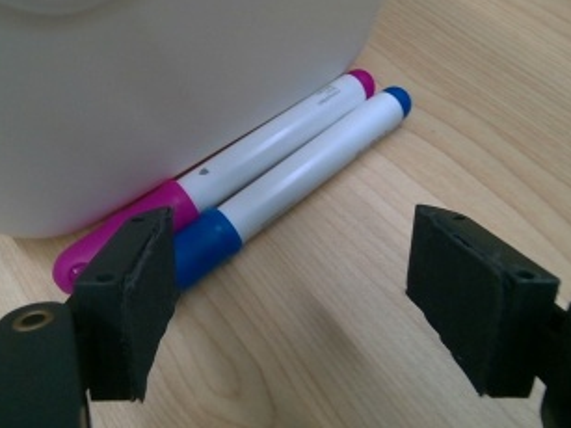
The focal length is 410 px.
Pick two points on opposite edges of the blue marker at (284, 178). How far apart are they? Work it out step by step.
Real size ≈ 1.4 cm
Opposite edges: (275, 167), (301, 199)
Size in the image = √((301 - 275)² + (199 - 167)²) = 41 px
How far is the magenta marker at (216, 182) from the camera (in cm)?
14.0
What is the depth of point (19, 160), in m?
0.091
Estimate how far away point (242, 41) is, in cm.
10.3
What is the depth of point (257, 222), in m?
0.131
